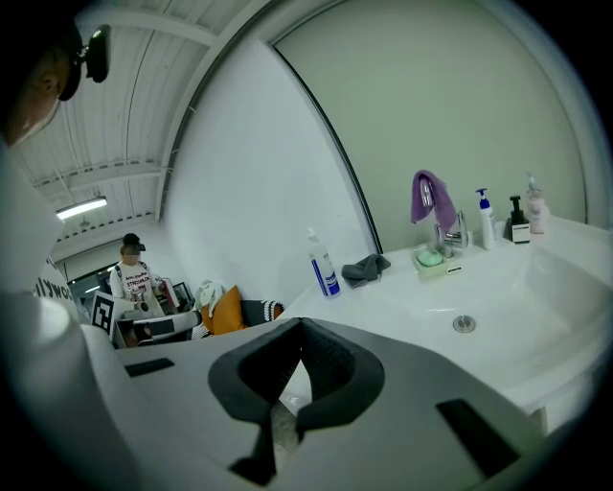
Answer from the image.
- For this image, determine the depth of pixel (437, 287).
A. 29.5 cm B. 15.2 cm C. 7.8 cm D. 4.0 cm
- A. 29.5 cm
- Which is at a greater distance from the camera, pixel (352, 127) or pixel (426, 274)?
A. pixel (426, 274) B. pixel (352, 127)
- B. pixel (352, 127)
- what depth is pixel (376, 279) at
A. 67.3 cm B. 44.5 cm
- B. 44.5 cm
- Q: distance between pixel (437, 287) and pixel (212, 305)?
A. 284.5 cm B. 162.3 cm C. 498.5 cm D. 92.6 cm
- B. 162.3 cm
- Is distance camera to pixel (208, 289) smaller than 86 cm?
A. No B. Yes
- A. No
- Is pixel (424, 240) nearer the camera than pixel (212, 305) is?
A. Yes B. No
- A. Yes
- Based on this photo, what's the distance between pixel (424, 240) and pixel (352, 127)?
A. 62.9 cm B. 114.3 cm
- A. 62.9 cm
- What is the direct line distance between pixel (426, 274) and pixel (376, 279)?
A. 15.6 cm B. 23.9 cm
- A. 15.6 cm
